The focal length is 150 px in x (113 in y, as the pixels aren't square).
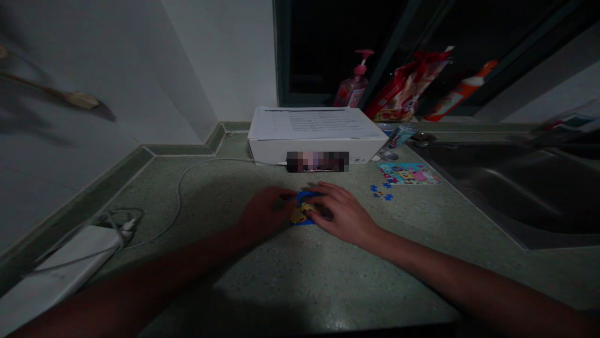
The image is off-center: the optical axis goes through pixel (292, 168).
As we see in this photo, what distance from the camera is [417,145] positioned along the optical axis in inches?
20.91

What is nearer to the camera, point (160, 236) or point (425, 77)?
point (160, 236)

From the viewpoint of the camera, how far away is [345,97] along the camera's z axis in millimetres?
486

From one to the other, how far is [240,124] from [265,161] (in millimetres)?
277

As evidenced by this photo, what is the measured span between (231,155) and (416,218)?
1.760 ft

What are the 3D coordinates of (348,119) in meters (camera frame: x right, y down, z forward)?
(0.165, -0.190, 0.424)

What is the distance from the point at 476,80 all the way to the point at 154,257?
102.5cm

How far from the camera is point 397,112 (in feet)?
1.682

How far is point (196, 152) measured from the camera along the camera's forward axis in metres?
0.430

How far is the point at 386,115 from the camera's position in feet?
1.752

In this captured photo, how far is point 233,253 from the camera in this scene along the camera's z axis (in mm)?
264

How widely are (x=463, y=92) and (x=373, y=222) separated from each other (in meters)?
0.680

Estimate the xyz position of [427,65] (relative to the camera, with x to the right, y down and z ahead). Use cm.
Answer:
(38.9, -39.2, 41.6)

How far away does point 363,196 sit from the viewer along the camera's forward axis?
1.198ft

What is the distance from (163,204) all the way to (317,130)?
43.4cm

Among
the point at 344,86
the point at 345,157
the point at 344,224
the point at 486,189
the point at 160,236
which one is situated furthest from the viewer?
the point at 486,189

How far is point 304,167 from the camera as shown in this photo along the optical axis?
1.341 ft

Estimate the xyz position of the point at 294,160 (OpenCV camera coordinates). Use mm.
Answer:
(5, -28, 389)

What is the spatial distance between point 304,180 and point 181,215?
0.302 m

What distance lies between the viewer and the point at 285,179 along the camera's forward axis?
39.6 cm

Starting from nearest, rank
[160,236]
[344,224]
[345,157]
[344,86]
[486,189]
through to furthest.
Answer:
1. [344,224]
2. [160,236]
3. [345,157]
4. [344,86]
5. [486,189]

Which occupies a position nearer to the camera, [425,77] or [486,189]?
[425,77]

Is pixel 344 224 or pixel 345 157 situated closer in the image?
pixel 344 224
